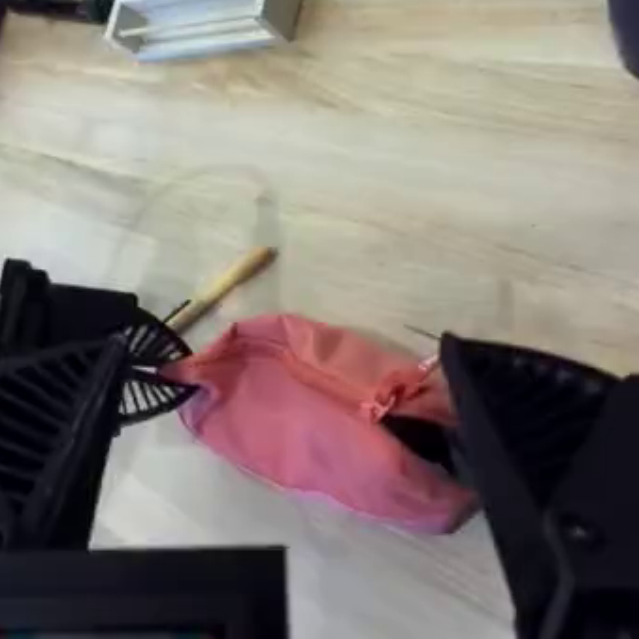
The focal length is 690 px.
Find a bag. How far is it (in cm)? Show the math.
Location: (298, 406)
Edge pixels: (301, 493), (351, 335)
Apparent size = sqrt((351 - 301)^2 + (493 - 335)^2) = 166 px
Physical size ≈ 9.6 cm
Depth = focal length * physical size / apparent size = 690 * 9.6 / 166 = 39.9 cm
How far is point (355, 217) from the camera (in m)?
0.482
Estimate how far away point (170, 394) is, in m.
0.448
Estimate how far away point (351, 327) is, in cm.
46.3
